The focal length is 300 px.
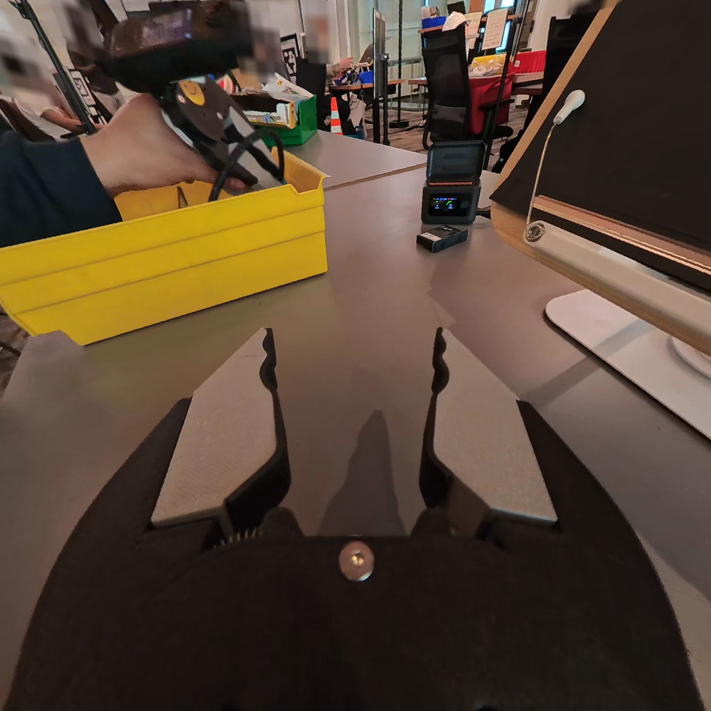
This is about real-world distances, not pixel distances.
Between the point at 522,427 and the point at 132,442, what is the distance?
0.806ft

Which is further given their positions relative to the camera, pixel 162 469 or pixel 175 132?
pixel 175 132

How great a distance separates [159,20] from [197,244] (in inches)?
6.08

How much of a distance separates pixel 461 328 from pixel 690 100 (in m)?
0.174

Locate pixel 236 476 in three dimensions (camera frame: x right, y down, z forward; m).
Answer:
(-0.027, 0.027, 0.067)

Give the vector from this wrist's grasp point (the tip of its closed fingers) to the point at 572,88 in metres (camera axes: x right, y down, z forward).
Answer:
(0.143, -0.161, 0.043)

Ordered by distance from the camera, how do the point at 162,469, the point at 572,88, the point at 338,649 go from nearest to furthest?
the point at 338,649
the point at 162,469
the point at 572,88

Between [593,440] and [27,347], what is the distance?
49.6 cm

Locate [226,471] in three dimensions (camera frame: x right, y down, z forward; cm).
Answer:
(-3.0, 2.6, 6.8)

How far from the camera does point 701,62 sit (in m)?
0.146

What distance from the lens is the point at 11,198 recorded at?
0.788ft

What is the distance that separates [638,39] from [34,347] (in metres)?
0.529

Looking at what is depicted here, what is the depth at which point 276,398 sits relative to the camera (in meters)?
0.097

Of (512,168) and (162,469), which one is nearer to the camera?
(162,469)

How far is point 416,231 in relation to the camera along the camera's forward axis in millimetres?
426

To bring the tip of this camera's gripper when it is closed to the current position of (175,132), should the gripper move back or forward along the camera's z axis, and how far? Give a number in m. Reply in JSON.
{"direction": "forward", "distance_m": 0.118}

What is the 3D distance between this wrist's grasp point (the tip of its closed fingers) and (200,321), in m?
0.226

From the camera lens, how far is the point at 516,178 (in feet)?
0.729

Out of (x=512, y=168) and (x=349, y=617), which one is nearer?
(x=349, y=617)

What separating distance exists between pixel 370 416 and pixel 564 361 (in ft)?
0.518

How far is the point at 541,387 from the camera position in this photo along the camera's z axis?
217mm

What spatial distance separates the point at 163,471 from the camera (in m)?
0.068

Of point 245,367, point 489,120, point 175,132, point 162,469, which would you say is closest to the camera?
point 162,469

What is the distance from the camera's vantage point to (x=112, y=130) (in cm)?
26.5

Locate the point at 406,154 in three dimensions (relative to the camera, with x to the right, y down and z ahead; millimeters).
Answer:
(126, -493, 734)

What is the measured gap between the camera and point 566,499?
0.063m

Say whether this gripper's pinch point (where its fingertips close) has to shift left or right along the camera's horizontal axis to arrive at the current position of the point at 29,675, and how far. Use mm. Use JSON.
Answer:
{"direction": "left", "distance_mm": 44}
